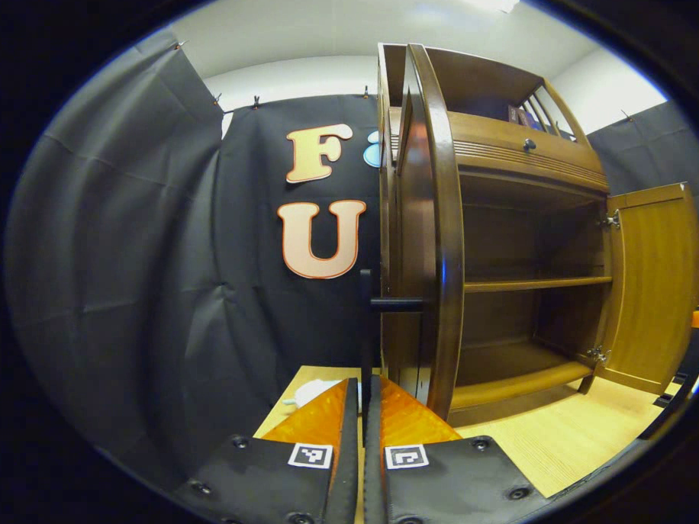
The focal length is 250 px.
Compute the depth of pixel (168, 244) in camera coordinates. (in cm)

Around 63.9 cm.

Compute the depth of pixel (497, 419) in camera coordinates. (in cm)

Around 37.3 cm.

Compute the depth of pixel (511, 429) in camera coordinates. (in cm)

Around 31.9 cm.

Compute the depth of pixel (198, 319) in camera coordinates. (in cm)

Around 71.6 cm.

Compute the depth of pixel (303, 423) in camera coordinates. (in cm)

Around 7.6 cm.

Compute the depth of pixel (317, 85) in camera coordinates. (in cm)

Around 99.0 cm.

